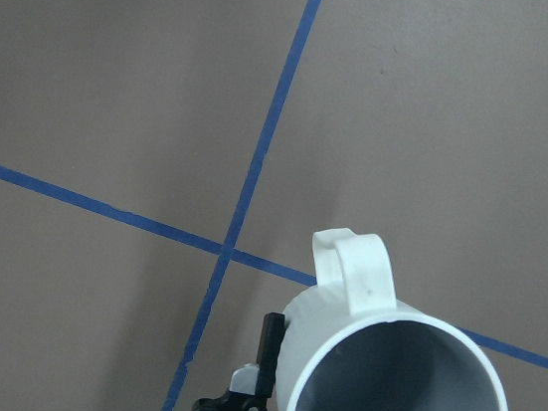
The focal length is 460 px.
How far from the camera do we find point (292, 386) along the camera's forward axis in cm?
16.3

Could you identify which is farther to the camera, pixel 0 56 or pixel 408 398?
pixel 0 56

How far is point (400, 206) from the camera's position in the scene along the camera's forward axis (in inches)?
15.73

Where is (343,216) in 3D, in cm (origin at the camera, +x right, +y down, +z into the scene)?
(5.9, 0.9, 39.5)

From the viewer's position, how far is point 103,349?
15.01 inches

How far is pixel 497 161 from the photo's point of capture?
406 mm

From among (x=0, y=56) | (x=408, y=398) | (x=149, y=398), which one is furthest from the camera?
(x=149, y=398)

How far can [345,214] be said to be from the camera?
39.5 centimetres

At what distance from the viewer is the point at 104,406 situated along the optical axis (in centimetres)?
38.5

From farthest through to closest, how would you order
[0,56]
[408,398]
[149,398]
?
1. [149,398]
2. [0,56]
3. [408,398]

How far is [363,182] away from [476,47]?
0.15m

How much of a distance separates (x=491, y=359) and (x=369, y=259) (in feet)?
1.06

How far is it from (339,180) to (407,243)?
0.268 feet

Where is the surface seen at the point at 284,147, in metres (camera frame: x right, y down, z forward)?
(0.009, -0.048, 0.385)

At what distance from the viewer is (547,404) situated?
430 mm

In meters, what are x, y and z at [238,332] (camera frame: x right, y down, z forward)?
(-0.031, 0.109, 0.393)

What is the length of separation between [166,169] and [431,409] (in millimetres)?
262

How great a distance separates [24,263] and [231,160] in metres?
0.19

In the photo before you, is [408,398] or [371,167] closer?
[408,398]

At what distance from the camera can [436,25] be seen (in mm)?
390

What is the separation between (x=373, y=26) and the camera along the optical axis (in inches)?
15.15

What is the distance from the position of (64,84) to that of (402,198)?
29.0 centimetres
